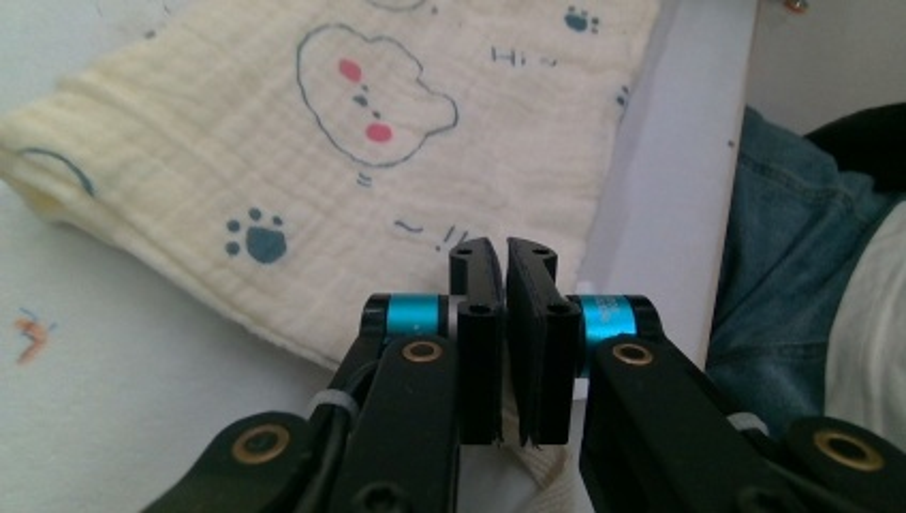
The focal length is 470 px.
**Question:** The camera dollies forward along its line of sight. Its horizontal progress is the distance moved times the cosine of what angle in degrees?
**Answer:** 58

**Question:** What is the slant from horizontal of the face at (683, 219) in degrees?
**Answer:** 0

